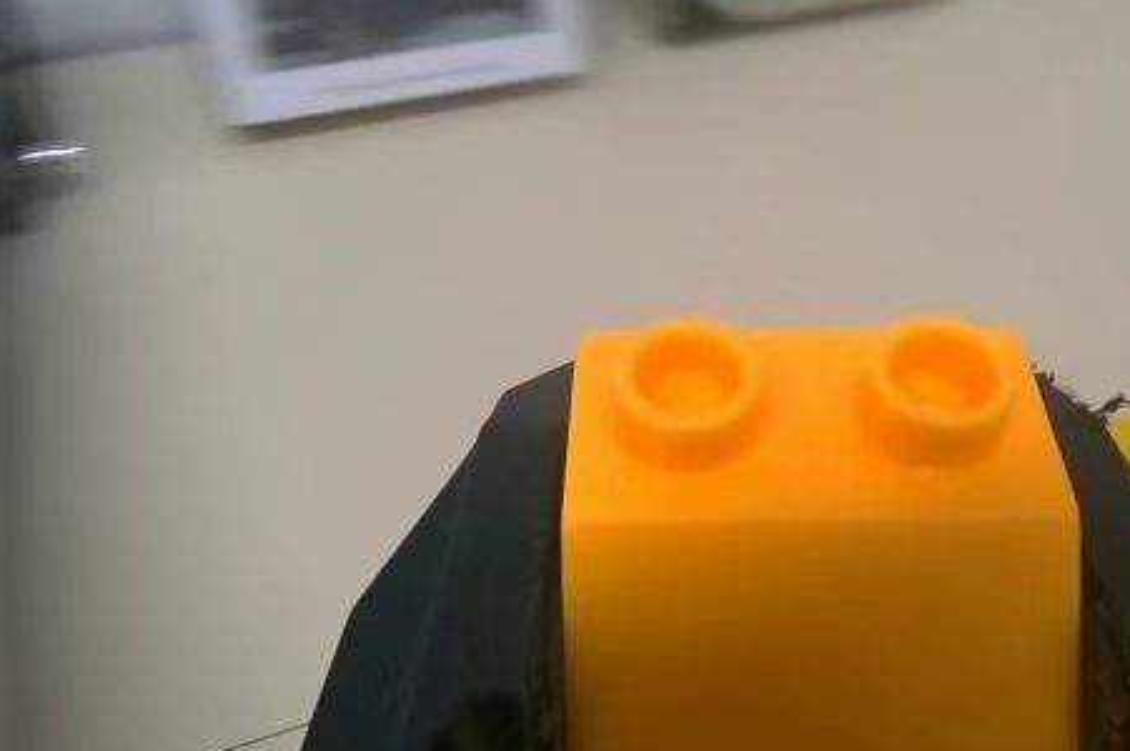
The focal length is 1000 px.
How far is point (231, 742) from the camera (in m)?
0.245
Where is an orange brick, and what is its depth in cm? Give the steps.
Pixel: (820, 526)
Opposite edges: (565, 608), (1078, 608)
Apparent size = 1078 - 565 = 513 px
True size ~ 3.3 cm
Depth = focal length * true size / apparent size = 1000 * 3.3 / 513 = 6.4 cm
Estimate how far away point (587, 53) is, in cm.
50.8
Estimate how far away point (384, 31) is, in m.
0.452
